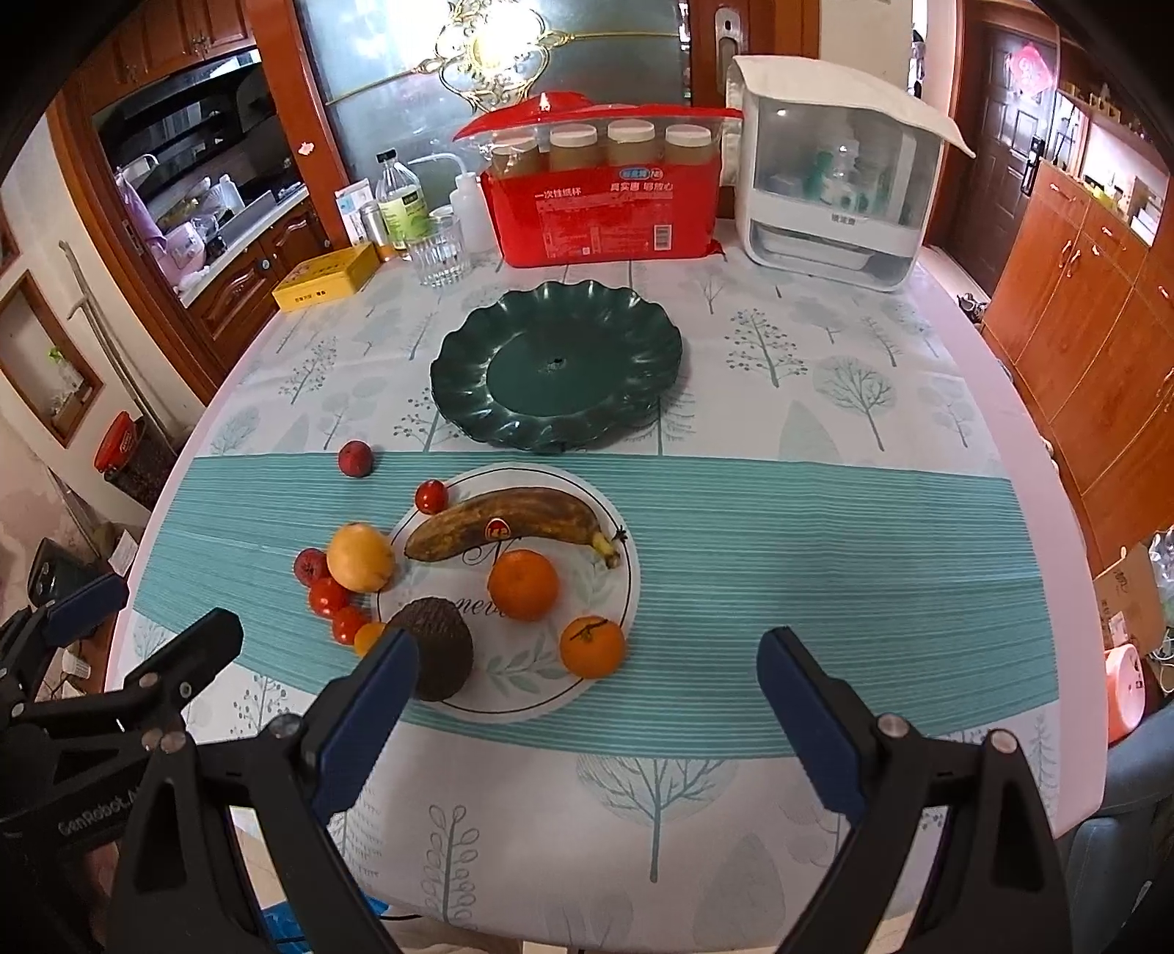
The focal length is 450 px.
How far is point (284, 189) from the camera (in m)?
1.296
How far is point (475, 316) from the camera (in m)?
0.450
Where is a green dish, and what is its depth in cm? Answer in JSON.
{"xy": [556, 364], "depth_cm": 42.0}
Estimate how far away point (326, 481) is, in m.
0.384
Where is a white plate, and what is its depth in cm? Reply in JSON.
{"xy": [454, 706], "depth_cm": 27.0}
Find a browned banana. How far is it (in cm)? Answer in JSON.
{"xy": [514, 525], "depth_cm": 31.1}
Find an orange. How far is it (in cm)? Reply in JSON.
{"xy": [523, 584], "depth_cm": 27.7}
